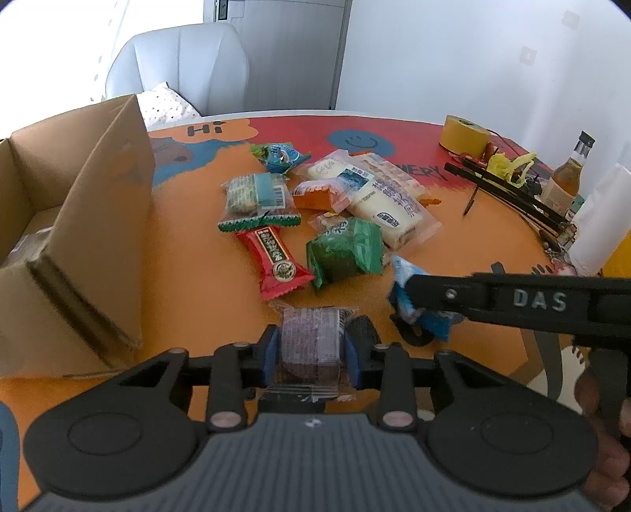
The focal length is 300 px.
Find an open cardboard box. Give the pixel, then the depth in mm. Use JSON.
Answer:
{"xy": [91, 229], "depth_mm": 101}

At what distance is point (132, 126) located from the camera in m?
0.172

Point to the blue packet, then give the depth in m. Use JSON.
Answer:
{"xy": [402, 305], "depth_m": 0.166}

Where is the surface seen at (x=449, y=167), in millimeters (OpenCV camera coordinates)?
(180, -126, 337)

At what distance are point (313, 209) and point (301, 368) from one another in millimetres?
150

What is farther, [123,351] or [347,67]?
[347,67]

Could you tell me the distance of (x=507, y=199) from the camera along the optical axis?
0.309 m

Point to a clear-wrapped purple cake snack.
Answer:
(312, 339)

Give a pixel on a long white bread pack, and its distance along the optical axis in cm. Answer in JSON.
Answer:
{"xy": [379, 197], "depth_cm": 23.5}

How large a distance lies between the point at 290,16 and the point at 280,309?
1871 millimetres

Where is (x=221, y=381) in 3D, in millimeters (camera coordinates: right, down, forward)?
(-26, 33, 76)

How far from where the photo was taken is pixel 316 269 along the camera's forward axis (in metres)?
0.186

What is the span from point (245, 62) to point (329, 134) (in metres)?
0.577

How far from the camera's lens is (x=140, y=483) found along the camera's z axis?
0.035 meters

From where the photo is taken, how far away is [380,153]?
35.9 centimetres

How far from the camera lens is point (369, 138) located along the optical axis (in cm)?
39.2

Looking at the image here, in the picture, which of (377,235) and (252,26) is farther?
(252,26)

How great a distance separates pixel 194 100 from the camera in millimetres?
794

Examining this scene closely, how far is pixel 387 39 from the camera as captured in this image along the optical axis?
1076mm

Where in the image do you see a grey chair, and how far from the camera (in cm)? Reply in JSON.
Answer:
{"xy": [178, 63], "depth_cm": 71.3}

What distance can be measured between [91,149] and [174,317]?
18.5 cm

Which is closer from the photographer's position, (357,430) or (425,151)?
(357,430)

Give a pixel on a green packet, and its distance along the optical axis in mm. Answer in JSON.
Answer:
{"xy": [347, 248], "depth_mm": 176}
